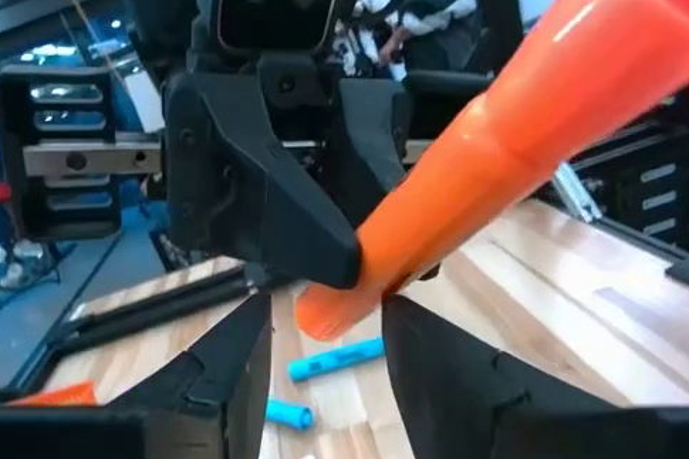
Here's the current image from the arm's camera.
Operator: wrist view, how much up or down to line the jaws with the orange marker located at (634, 33) (inches)? Leave out the unit. Count down as positive.
Robot: -2.3
Operator: If I wanted my jaws lined up with the orange marker located at (634, 33), how far would I slide sideways (inches)? Leave out the unit. Use signs: + is left.
Robot: -1.2
